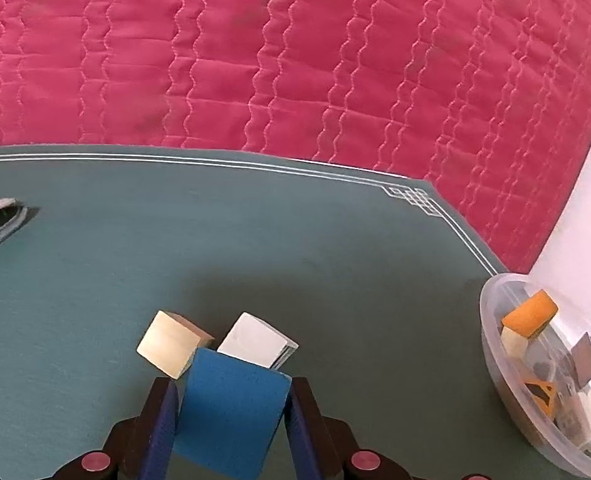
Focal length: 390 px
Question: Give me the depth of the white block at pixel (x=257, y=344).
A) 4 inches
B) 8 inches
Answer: B)

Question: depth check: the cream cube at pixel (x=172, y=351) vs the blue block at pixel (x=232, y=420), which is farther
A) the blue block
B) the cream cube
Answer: B)

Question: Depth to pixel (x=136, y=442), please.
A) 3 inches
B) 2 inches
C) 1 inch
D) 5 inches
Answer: A)

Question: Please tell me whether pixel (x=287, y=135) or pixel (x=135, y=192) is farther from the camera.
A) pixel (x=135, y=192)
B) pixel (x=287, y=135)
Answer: B)

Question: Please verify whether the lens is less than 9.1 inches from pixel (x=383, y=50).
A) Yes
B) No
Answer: B)

